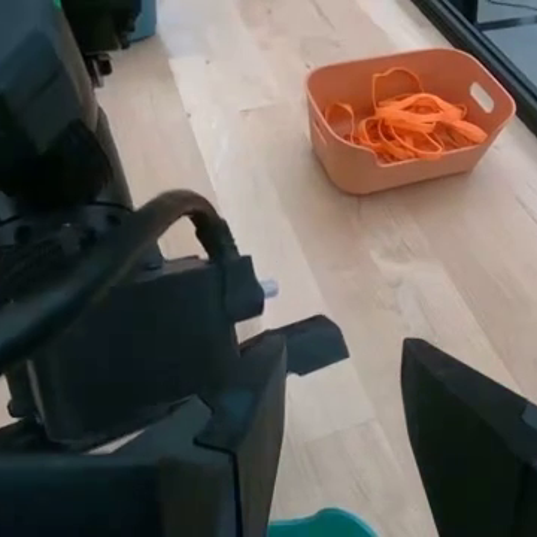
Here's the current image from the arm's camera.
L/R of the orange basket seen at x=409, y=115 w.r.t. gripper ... Right
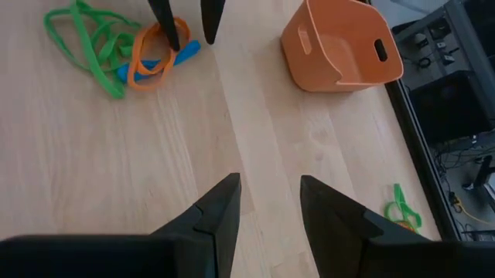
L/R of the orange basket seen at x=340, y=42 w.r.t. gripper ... Right
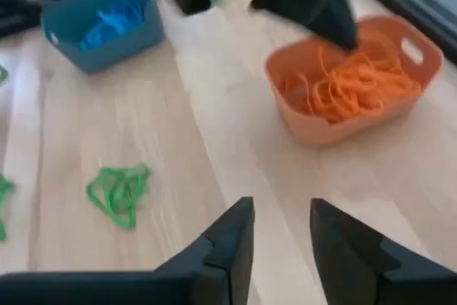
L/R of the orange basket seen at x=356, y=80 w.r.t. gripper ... Right
